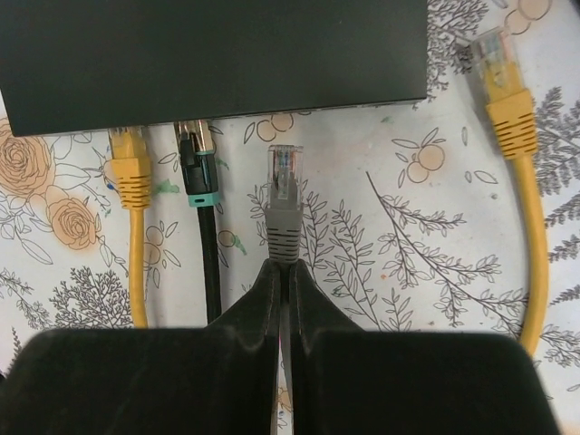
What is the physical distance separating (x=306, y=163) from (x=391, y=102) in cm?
4.4

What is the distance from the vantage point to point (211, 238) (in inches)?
5.93

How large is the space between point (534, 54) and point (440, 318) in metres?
0.11

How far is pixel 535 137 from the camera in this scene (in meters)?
0.12

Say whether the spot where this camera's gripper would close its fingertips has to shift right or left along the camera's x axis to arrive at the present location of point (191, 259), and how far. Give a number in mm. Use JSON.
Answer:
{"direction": "left", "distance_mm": 46}

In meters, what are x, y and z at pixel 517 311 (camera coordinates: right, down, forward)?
(0.095, 0.037, 0.147)

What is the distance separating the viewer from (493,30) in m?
0.12

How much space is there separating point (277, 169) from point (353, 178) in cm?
4.1

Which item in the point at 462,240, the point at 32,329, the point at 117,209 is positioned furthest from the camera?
the point at 32,329

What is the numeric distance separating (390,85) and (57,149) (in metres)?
0.15

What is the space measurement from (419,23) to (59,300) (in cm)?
21.2

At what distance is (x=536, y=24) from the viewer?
12.1cm

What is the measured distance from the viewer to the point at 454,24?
0.13 m

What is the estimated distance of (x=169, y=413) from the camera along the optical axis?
0.03 meters

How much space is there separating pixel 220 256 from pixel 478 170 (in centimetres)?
11.5

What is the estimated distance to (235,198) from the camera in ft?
0.52

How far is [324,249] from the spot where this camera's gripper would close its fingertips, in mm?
19

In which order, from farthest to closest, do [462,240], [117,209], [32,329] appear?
[32,329], [117,209], [462,240]

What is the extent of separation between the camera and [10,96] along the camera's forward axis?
0.454 feet

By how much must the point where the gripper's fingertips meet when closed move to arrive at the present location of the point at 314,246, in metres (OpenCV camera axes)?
(0.012, -0.008, 0.008)

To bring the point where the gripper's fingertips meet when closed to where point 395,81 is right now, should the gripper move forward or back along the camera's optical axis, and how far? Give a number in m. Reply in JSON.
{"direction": "back", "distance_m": 0.038}

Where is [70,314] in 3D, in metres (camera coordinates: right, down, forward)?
(-0.121, 0.051, 0.193)

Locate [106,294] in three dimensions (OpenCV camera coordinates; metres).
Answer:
(-0.096, 0.038, 0.185)

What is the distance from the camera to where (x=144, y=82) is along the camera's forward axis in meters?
0.13

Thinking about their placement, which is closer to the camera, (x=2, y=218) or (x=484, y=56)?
(x=484, y=56)

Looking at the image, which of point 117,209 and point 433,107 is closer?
point 433,107

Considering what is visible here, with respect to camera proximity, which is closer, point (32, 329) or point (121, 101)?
point (121, 101)
